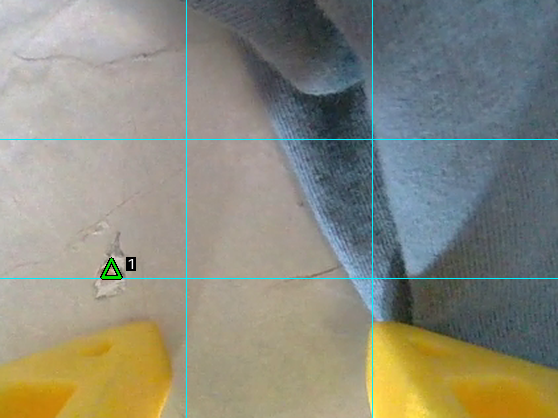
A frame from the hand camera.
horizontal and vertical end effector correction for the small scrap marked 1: Left: 1.0 inches; up: 0.6 inches
